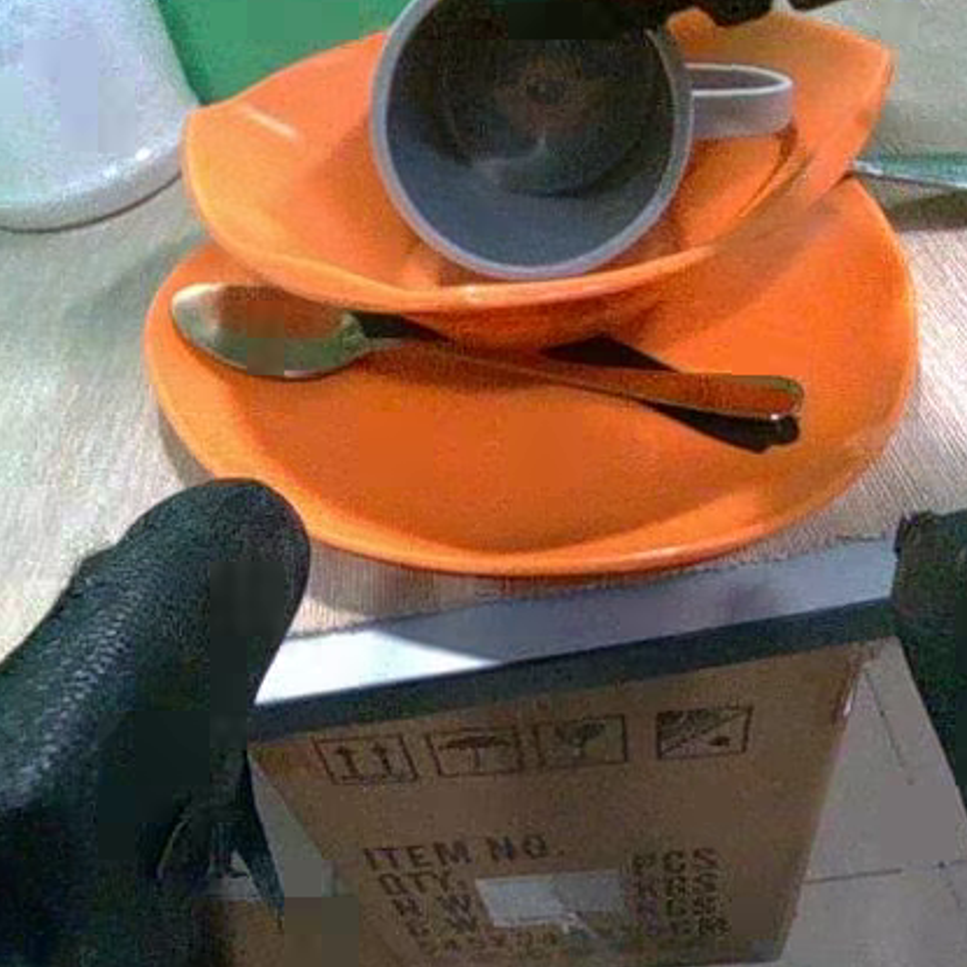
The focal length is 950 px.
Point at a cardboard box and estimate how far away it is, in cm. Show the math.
Location: (555, 826)
Endpoints: (335, 876), (823, 799)
Size in the image = √((823 - 335)² + (876 - 799)²) = 494 px
Actual size ≈ 32.4 cm
Depth = focal length × actual size / size in the image = 950 × 32.4 / 494 = 62.3 cm
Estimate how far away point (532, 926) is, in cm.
71.8
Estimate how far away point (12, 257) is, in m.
0.377
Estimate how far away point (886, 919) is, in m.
0.779
